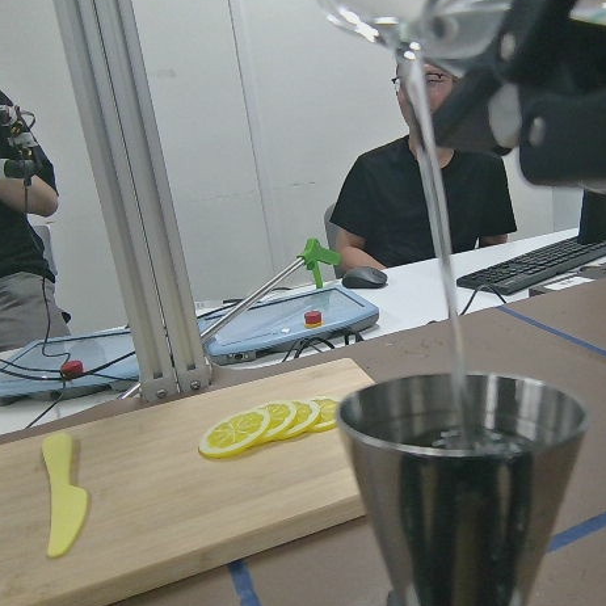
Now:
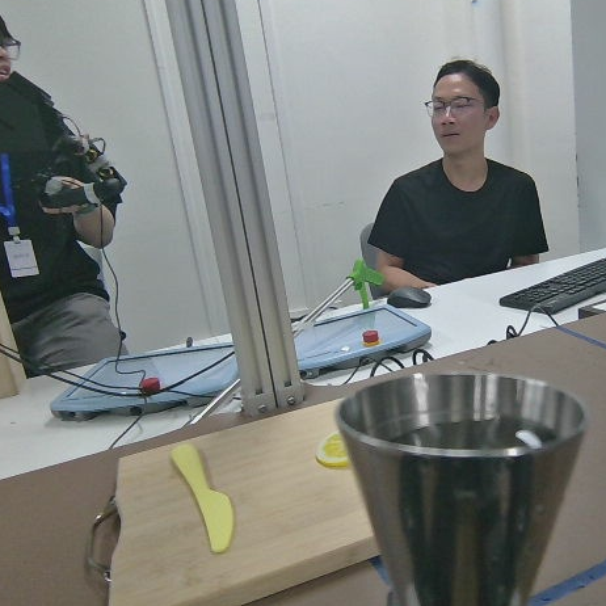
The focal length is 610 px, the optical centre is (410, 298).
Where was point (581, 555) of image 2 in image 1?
hidden
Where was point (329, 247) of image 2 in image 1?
[299, 228]
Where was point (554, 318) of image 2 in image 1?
[505, 298]
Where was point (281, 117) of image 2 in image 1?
[247, 92]
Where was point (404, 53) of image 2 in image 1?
hidden
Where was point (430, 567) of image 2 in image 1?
on the gripper
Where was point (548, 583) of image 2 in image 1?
hidden
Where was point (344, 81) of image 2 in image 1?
[313, 56]
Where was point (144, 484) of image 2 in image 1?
[5, 477]
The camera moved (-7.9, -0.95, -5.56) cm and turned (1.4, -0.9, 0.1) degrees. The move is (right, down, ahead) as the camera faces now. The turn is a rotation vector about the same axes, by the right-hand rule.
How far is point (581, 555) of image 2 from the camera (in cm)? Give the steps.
In image 1: hidden, so can't triangulate
Estimated depth ≈ 41.8 cm
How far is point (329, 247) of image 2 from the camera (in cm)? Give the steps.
In image 1: (299, 228)
Lens distortion: small
Corrected for the turn = (299, 228) rotated by (-1.4, 0.9, -0.1) degrees = (309, 243)
Shift in x = 309 - 329 = -20 px
Pixels from centre = 309 - 410 = -101 px
Depth = (focal length × move right - pixels from centre × move ahead) / shift = (610 × (-7.9) - (-101) × (-5.56)) / (-20) = (-4819 - 561.56) / (-20) = -5380.56 / (-20) = 269.0 cm
